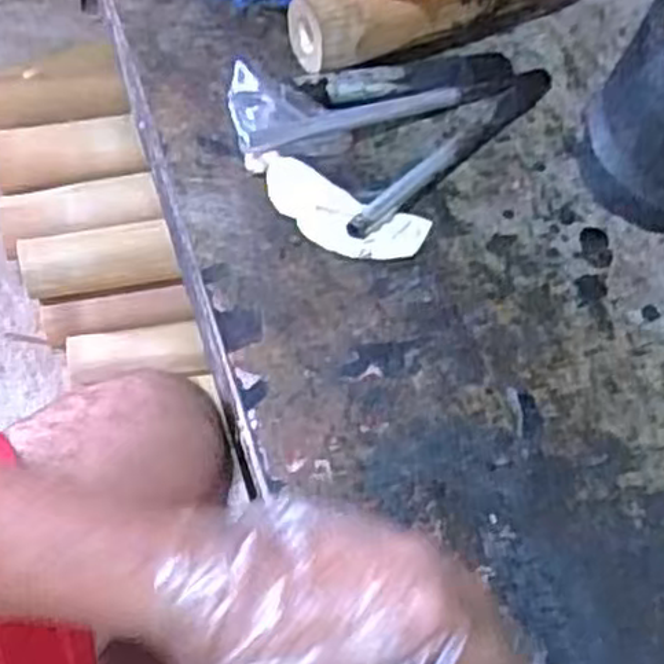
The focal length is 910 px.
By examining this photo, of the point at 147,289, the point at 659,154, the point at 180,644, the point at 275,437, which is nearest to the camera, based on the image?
the point at 180,644

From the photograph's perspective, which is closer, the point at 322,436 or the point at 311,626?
the point at 311,626

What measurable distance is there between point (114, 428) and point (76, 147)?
687 mm

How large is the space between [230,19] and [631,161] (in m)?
0.28

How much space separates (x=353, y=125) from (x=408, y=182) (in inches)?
2.14

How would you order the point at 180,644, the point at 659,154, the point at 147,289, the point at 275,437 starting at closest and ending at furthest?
the point at 180,644 → the point at 275,437 → the point at 659,154 → the point at 147,289

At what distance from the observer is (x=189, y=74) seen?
2.026 feet

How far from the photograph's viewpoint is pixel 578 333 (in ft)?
1.78

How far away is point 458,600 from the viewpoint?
33.4 cm

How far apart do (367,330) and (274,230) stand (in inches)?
3.45

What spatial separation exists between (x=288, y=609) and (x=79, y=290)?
0.78m

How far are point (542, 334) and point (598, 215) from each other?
0.09 metres

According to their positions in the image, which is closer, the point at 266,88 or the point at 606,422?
the point at 606,422

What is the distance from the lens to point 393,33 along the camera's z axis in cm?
61.5

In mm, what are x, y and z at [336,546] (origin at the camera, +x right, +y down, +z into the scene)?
(2, 83, 345)

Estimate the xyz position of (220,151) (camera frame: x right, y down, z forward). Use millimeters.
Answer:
(-72, -114, 590)

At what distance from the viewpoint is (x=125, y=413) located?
0.52 metres

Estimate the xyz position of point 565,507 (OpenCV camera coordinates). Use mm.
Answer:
(121, 93, 487)

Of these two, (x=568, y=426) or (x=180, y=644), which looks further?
(x=568, y=426)

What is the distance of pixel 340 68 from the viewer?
0.61 metres

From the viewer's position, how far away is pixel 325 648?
315 millimetres

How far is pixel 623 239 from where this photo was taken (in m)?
0.58

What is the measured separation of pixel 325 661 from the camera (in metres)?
0.32
